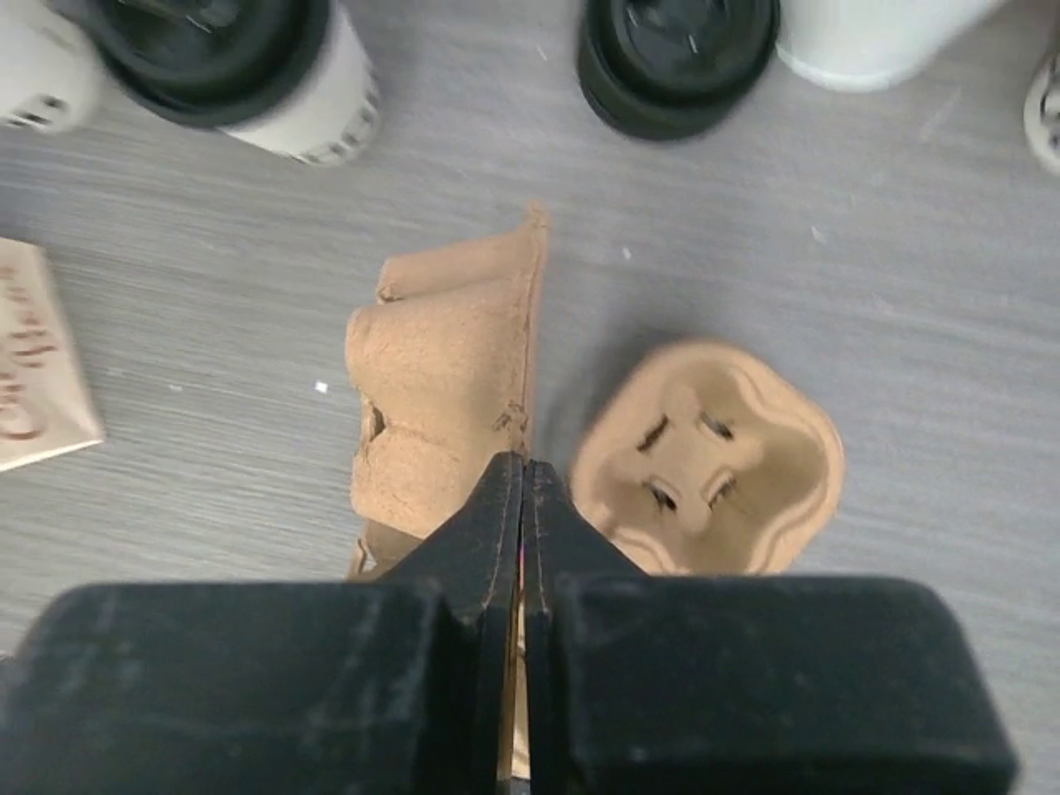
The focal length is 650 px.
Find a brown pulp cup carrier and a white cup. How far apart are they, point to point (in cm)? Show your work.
Brown pulp cup carrier: at (708, 471), depth: about 32.6 cm
White cup: at (848, 45), depth: about 28.0 cm
Gap across the image: about 19.7 cm
Depth gap = 32.6 - 28.0 = 4.6 cm
Distance = sqrt(gap across the image^2 + depth gap^2) = sqrt(19.7^2 + 4.6^2) = 20.2 cm
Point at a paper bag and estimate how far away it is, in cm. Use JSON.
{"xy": [50, 418], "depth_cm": 33.3}
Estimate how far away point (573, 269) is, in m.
0.330
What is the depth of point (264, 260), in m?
0.337
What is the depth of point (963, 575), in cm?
33.4
